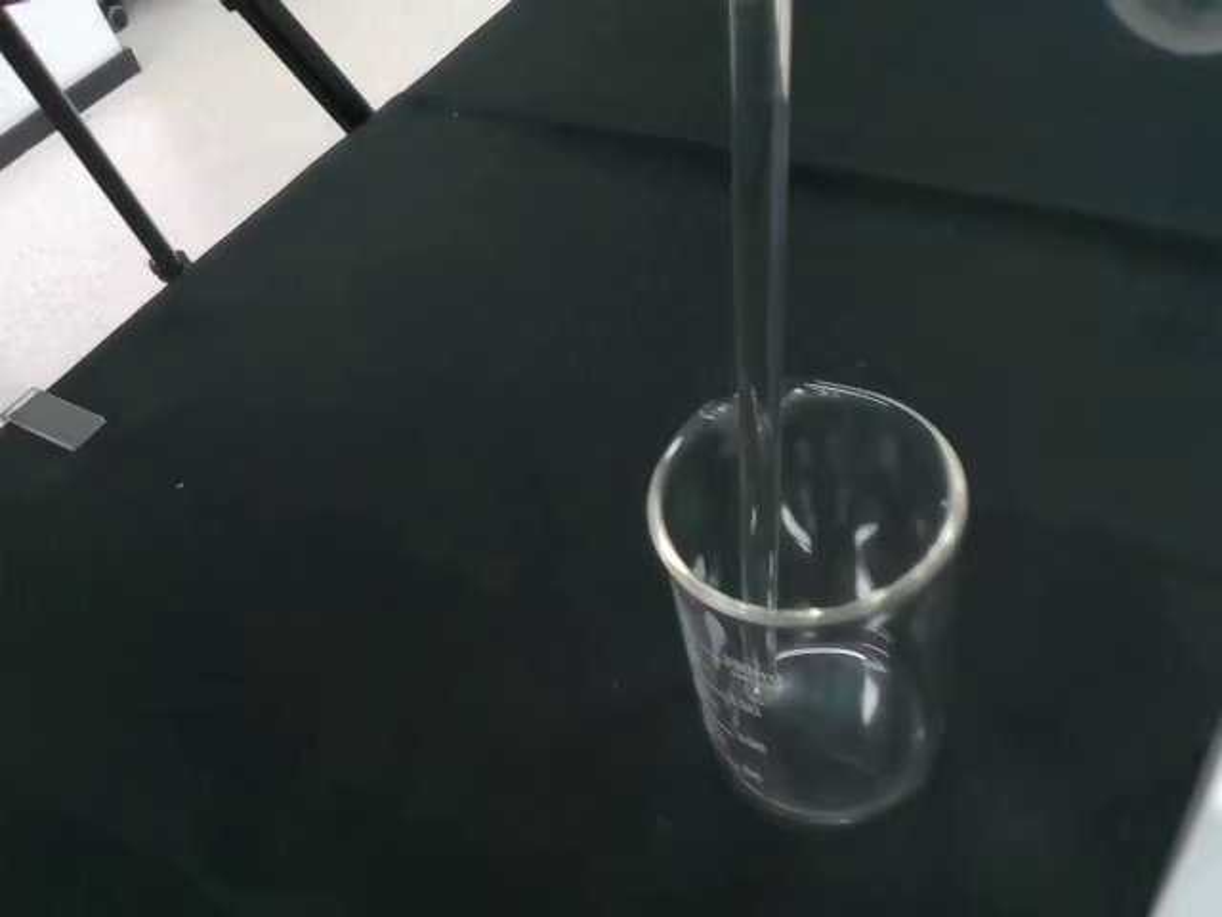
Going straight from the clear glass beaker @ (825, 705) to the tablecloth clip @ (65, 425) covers 34 cm.
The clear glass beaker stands 10 cm high.
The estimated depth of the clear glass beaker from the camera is 26 cm.
